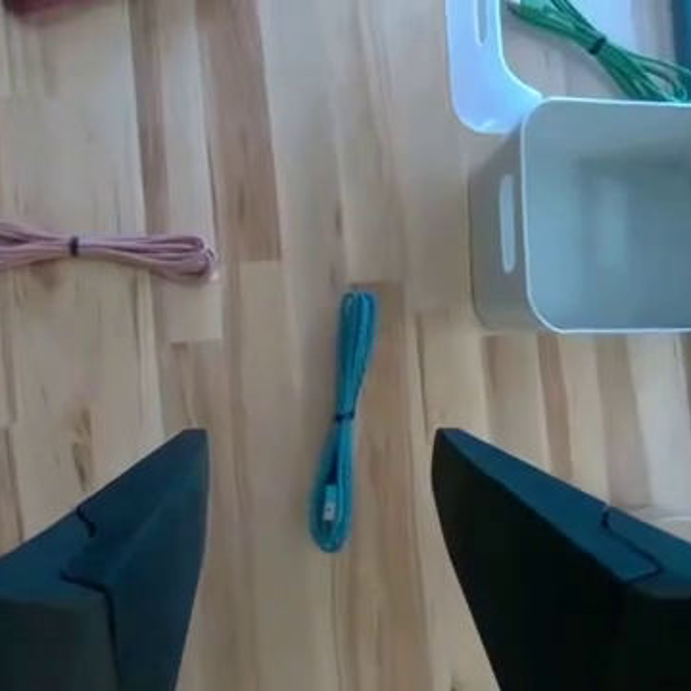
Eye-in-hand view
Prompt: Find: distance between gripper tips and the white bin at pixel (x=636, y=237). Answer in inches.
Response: about 17.5 inches

